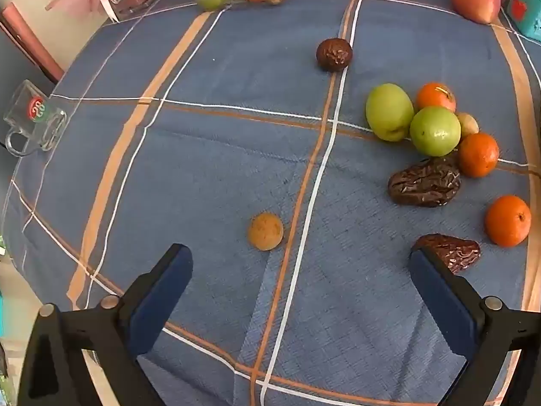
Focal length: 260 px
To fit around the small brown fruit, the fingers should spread 1 inch.
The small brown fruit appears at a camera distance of 7 inches.
